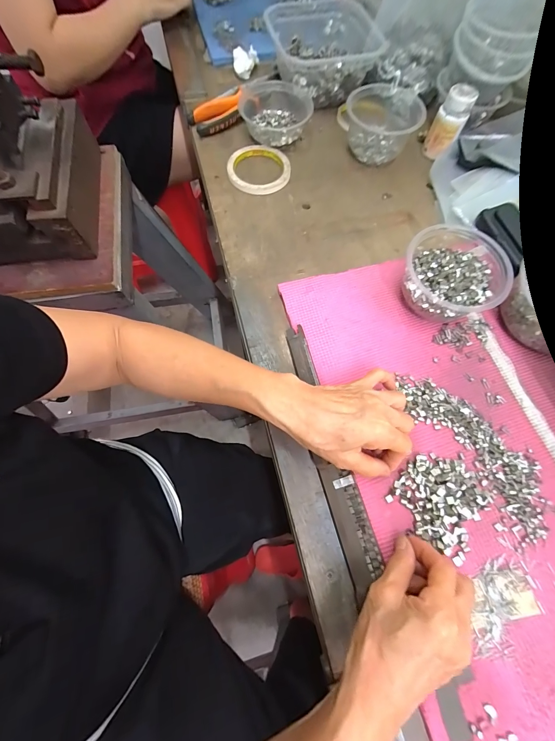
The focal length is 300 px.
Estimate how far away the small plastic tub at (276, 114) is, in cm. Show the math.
Edges: (238, 109), (313, 109)
Real size ≈ 12.4 cm
Apparent size = 313 − 238 = 75 px
Distance from the camera = focal length × real size ÷ apparent size = 300 × 12.4 ÷ 75 = 49.6 cm
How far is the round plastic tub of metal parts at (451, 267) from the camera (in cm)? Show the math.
Edges: (401, 279), (514, 279)
Real size ≈ 13.6 cm
Apparent size = 514 − 401 = 113 px
Distance from the camera = focal length × real size ÷ apparent size = 300 × 13.6 ÷ 113 = 36.1 cm
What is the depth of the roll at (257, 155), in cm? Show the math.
Edges: (226, 169), (290, 169)
Real size ≈ 10.1 cm
Apparent size = 290 − 226 = 64 px
Distance from the camera = focal length × real size ÷ apparent size = 300 × 10.1 ÷ 64 = 47.3 cm
